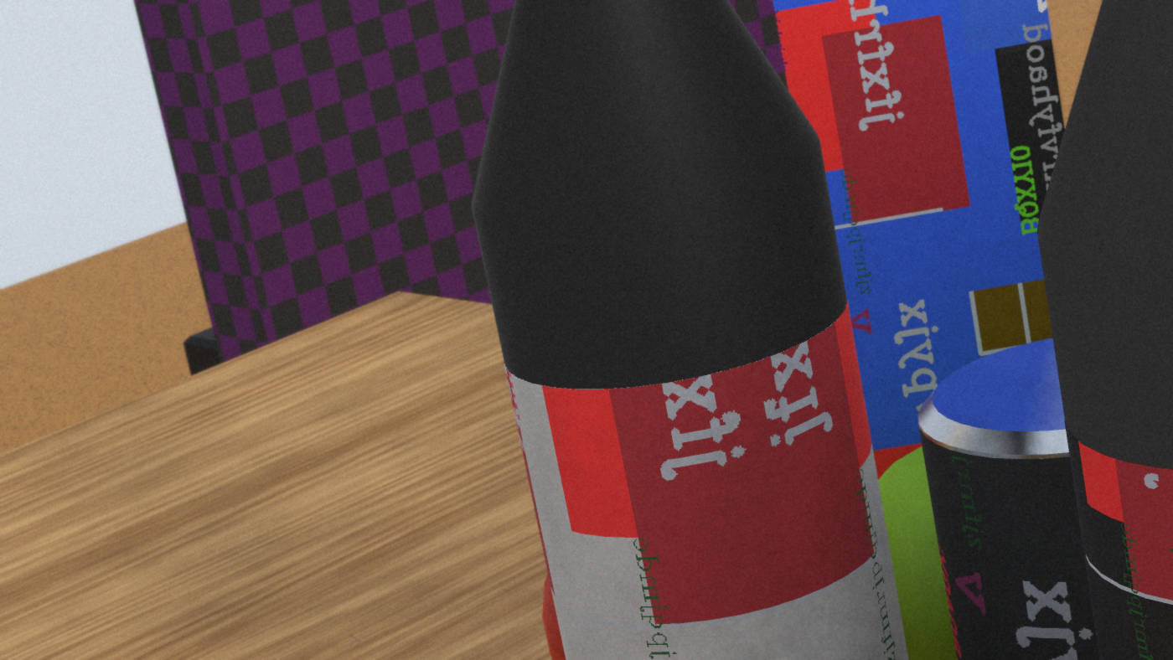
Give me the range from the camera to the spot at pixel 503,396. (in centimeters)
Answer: 106.7
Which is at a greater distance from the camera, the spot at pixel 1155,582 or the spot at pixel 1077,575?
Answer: spot at pixel 1077,575
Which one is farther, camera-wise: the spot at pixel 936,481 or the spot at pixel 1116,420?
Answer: spot at pixel 936,481
